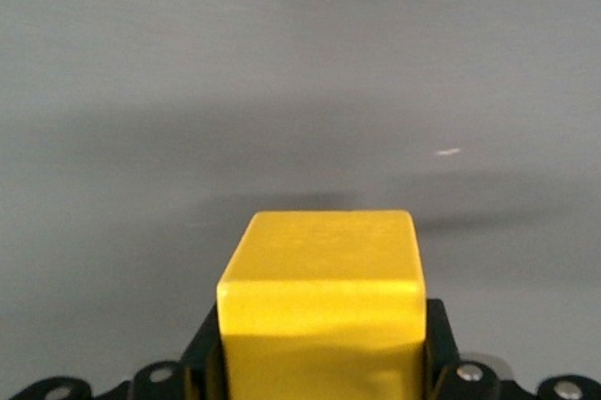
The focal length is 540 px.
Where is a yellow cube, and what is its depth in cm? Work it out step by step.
Position in the image: (319, 288)
Opposite edges: (221, 333), (424, 333)
Size in pixels = 424 - 221 = 203 px
Physical size ≈ 4.8 cm
Depth = focal length · physical size / size in pixels = 540 · 4.8 / 203 = 12.8 cm
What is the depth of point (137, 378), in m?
0.11
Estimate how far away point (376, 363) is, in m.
0.13
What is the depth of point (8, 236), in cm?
25.8
